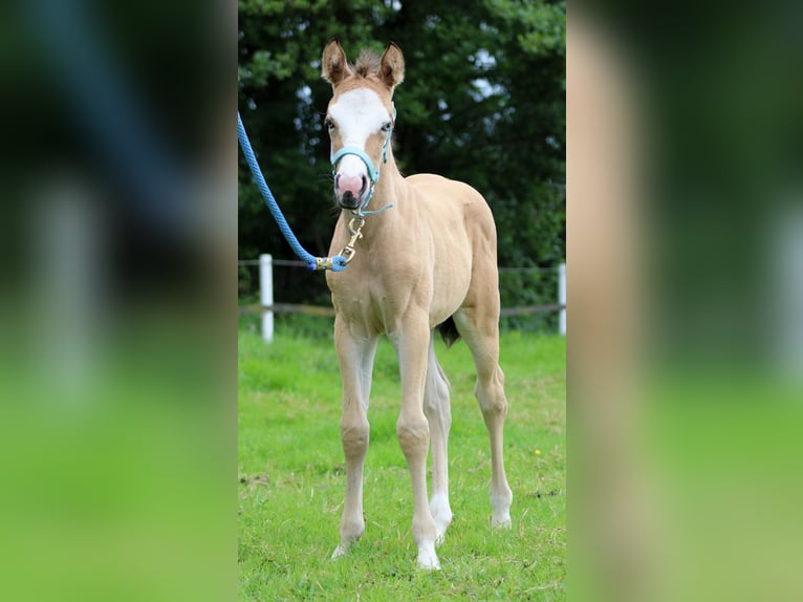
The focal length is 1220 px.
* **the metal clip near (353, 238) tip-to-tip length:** 0.11 m.
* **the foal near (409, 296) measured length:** 1.21 m.
